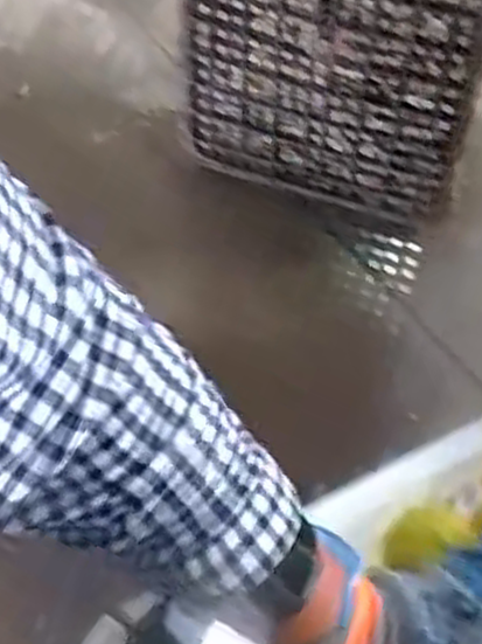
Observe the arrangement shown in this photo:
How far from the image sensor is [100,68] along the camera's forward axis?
1197 millimetres

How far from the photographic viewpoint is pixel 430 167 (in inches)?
37.81

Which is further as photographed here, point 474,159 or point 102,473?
point 474,159

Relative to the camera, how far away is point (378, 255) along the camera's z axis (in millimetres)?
1006

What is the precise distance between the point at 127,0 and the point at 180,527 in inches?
39.69

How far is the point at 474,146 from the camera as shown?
108.8cm

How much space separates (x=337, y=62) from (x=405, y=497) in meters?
0.497

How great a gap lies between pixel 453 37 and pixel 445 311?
32.8 centimetres

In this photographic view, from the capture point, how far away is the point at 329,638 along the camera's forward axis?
0.448 metres

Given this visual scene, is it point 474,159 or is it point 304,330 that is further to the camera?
point 474,159

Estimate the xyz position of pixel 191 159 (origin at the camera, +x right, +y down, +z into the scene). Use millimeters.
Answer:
(-60, -199, 1086)

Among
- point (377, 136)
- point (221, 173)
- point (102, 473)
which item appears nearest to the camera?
point (102, 473)

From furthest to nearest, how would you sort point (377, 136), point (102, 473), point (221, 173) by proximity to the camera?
point (221, 173) > point (377, 136) > point (102, 473)

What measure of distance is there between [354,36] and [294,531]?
575 millimetres

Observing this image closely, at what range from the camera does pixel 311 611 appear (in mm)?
451

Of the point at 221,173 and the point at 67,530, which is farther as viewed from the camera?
the point at 221,173

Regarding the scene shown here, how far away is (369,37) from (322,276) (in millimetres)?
283

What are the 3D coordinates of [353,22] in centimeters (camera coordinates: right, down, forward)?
(10.9, -29.1, 83.8)

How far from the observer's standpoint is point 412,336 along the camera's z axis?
96.0cm

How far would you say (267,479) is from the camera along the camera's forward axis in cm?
42.6

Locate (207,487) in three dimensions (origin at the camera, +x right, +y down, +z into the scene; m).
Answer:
(-0.014, 0.071, 0.403)

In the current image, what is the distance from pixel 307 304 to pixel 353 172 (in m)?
0.160

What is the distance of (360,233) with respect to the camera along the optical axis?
1024 mm
